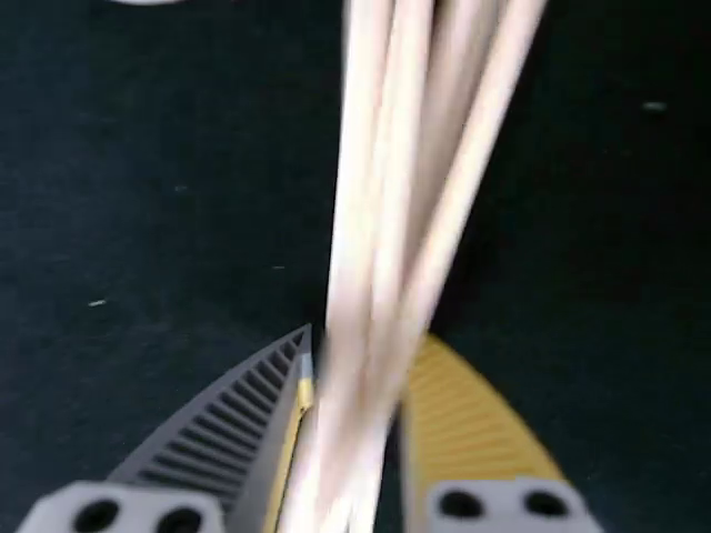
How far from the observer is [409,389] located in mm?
103

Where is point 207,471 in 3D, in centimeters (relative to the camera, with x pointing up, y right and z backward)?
(-3.4, -2.2, -8.3)

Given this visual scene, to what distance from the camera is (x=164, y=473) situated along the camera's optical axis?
0.267 ft

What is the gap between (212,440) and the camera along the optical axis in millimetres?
88

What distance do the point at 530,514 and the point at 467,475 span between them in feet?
0.037

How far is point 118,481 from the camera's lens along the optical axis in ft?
0.261

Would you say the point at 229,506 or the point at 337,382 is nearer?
the point at 229,506

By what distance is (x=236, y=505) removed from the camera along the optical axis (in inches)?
3.01

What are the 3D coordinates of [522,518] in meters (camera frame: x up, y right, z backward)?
(-0.035, 0.025, -0.070)

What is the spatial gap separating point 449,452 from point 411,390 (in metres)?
0.019

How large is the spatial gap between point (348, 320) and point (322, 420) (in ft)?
0.092

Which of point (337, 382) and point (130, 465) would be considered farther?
point (337, 382)

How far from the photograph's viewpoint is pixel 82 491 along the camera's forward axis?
0.072 m

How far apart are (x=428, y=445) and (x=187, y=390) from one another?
0.071 metres

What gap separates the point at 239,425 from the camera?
92mm

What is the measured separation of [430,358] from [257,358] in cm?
3.8

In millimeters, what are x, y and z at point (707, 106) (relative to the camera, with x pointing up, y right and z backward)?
(28, 66, -91)

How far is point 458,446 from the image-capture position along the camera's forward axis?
8.6 centimetres

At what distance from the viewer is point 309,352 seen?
115 mm
